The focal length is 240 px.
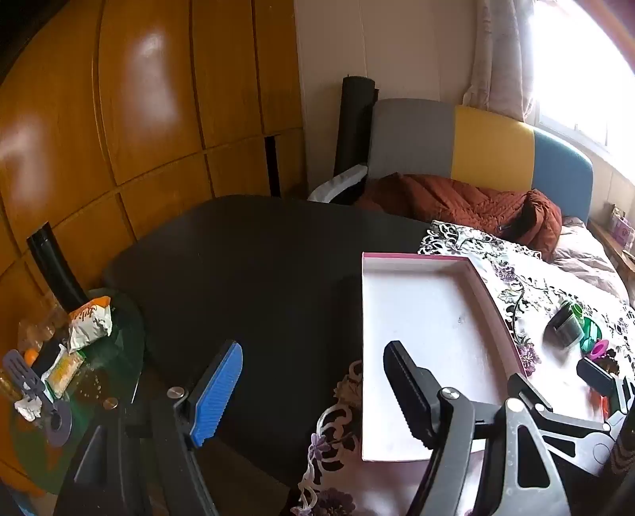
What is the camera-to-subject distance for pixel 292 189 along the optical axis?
4.541ft

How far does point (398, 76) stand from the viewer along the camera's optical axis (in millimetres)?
888

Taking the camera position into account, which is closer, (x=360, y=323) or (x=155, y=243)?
(x=360, y=323)

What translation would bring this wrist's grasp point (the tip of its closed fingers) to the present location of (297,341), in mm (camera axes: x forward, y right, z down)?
(163, -18, 44)

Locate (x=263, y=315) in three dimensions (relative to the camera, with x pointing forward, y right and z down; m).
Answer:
(0.332, -0.067, 0.053)

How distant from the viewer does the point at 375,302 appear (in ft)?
1.08

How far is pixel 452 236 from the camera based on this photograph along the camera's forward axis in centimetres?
44.7

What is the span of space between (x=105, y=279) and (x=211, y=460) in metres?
0.54

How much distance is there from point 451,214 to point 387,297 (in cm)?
48.9

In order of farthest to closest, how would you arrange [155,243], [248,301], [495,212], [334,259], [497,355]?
1. [495,212]
2. [155,243]
3. [334,259]
4. [248,301]
5. [497,355]

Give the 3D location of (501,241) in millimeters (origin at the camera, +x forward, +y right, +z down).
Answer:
(429, 433, -81)

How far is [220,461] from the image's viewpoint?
17.6 cm

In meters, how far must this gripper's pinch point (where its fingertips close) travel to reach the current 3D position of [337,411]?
0.13

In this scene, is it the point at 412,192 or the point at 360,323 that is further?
the point at 412,192

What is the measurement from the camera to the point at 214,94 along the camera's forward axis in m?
0.72

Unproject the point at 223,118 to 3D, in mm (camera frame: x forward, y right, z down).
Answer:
(816, -371, -664)

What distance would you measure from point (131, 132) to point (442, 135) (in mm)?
1161

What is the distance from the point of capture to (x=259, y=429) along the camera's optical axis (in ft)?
0.67

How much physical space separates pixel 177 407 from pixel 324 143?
1549mm

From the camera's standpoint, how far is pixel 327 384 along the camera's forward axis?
0.24 m

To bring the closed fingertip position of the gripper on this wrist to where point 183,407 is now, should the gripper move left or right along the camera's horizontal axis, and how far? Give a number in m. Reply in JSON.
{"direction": "left", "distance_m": 0.043}

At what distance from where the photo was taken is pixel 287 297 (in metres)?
0.36

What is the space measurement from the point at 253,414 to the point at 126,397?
0.20 meters

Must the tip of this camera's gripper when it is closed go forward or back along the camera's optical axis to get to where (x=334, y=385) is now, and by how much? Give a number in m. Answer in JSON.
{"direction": "forward", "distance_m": 0.111}

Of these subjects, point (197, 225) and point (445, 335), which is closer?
point (445, 335)

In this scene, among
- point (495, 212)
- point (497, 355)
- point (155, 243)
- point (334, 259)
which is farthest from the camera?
point (495, 212)

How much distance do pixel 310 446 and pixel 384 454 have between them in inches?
2.71
